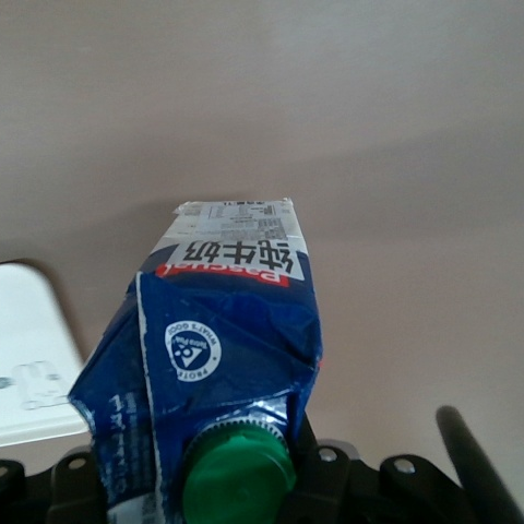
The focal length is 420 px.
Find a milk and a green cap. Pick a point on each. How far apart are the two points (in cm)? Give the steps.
Milk: pixel (224, 326), depth ≈ 12.2 cm
Green cap: pixel (245, 475), depth ≈ 10.6 cm
Gap in the image plane ≈ 3.6 cm
Depth gap = 12.2 − 10.6 = 1.6 cm
Total distance = √(gap in the image plane² + depth gap²) = √(3.6² + 1.6²) = 3.9 cm
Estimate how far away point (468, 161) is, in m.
0.388
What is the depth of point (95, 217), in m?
0.405
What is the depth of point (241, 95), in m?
0.364
